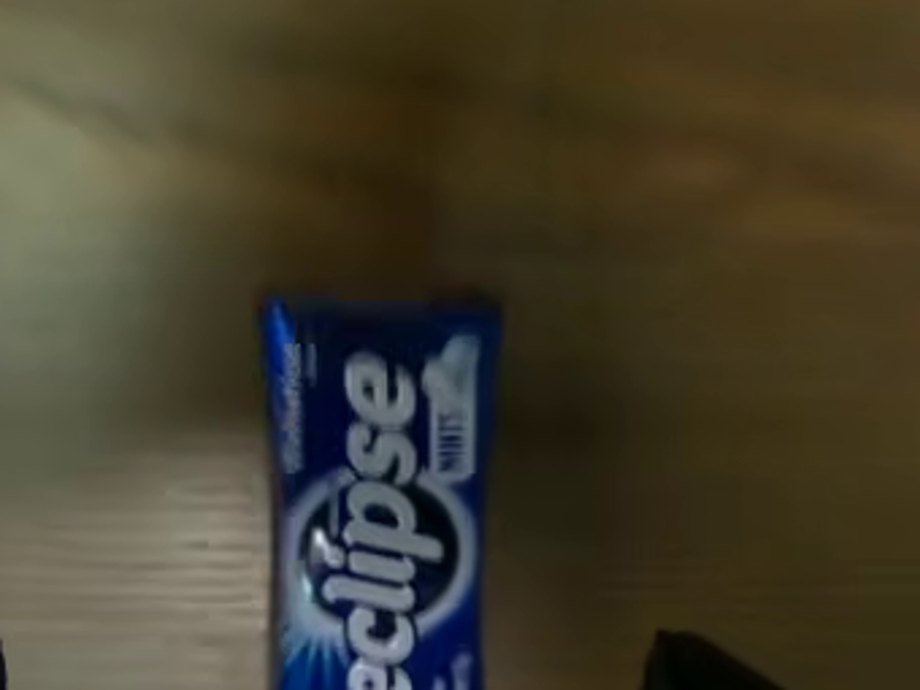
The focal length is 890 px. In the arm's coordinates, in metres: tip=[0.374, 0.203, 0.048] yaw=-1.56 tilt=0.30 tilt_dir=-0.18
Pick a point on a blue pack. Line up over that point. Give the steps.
Blue pack: pixel (377, 366)
Where the gripper would land: (324, 511)
Gap right in the image: about 0.007 m
Gap up in the image: about 0.023 m
Image right, in the arm's axes = (cos(yaw), sin(yaw)) = (cos(-1.56), sin(-1.56)) = (0.011, -1.000)
Image up, in the arm's axes = (-sin(yaw), cos(yaw)) = (1.000, 0.011)
Move = gap right * image right + gap up * image up = 0.007 * (0.011, -1.000) + 0.023 * (1.000, 0.011) = (0.023, -0.007) m
New position = tip + move = (0.374, 0.203) + (0.023, -0.007) = (0.397, 0.196) m
Distance to move = sqrt(0.023^2 + (-0.007)^2) = 0.024 m
Lined up before the move (within 0.02 m)? 0.024 >= 0.02, so no
